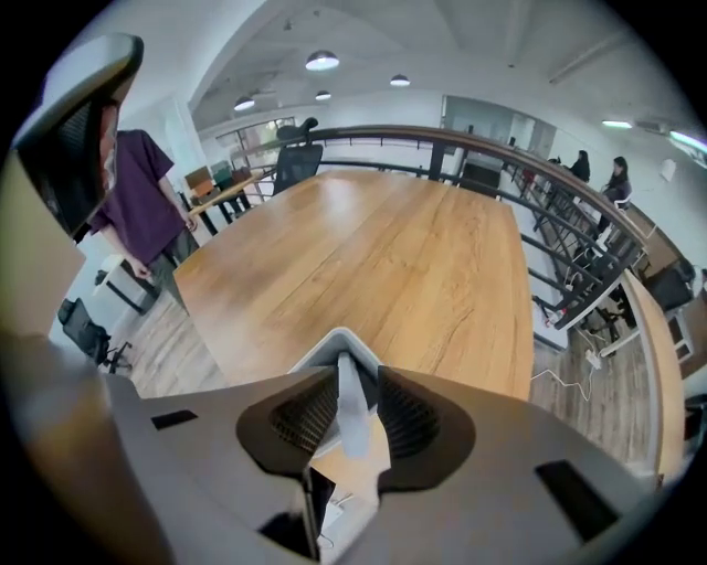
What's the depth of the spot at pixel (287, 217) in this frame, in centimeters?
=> 59.5
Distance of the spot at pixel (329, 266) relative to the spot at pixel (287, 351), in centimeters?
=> 22.2
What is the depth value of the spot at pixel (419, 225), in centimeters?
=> 50.9
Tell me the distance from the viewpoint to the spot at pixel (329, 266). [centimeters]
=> 41.5
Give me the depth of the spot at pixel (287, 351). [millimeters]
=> 287
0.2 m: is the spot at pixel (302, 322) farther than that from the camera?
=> yes
